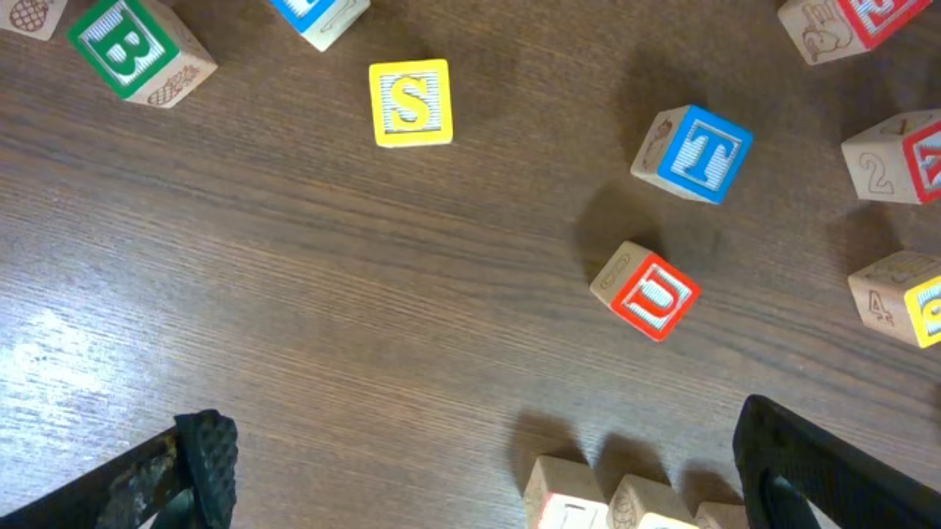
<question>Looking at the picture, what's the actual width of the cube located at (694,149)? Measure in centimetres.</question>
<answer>approx. 4.0 centimetres</answer>
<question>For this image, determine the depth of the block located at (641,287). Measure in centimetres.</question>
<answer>approx. 20.2 centimetres</answer>
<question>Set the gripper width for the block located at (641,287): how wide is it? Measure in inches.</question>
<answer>approx. 1.6 inches</answer>
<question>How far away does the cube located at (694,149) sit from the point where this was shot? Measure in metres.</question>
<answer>approx. 0.191 metres</answer>
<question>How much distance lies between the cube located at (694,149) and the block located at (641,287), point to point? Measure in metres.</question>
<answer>approx. 0.060 metres</answer>
